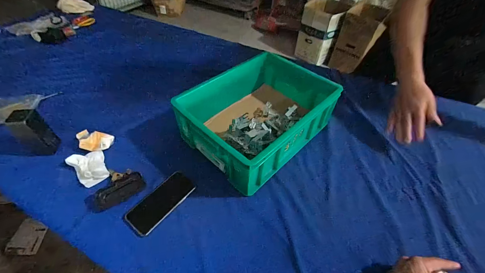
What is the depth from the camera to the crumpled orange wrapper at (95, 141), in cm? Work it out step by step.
Edge pixels: (75, 137), (113, 142)
True size parallel to the image plane ≈ 11.0 cm
Size in the image = √((113 − 75)² + (142 − 137)²) = 38 px
Focal length ≈ 230 px
Distance from the camera = focal length × true size ÷ size in the image = 230 × 11.0 ÷ 38 = 66.6 cm
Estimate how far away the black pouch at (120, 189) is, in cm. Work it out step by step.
Edge pixels: (88, 207), (140, 173)
True size parallel to the image plane ≈ 15.3 cm
Size in the image = √((140 − 88)² + (207 − 173)²) = 62 px
Distance from the camera = focal length × true size ÷ size in the image = 230 × 15.3 ÷ 62 = 56.8 cm
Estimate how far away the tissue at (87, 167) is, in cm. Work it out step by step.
Edge pixels: (75, 173), (104, 157)
True size parallel to the image plane ≈ 8.8 cm
Size in the image = √((104 − 75)² + (173 − 157)²) = 33 px
Distance from the camera = focal length × true size ÷ size in the image = 230 × 8.8 ÷ 33 = 61.3 cm
